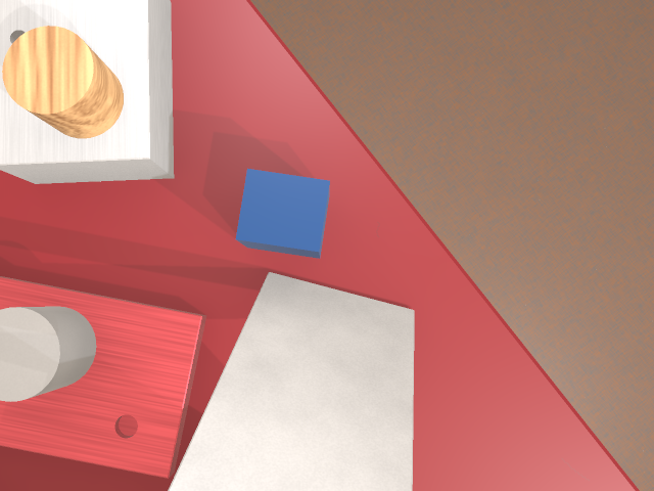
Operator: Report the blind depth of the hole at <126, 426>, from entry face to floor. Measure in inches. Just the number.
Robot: 0.2
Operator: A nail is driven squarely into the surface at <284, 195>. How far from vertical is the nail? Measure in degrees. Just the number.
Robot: 0
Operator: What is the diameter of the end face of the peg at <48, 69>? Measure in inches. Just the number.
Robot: 1.3
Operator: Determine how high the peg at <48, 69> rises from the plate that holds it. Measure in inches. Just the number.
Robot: 1.2
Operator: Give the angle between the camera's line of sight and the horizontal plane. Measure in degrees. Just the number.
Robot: 85
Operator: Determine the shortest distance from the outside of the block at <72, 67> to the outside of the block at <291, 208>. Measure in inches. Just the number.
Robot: 1.5
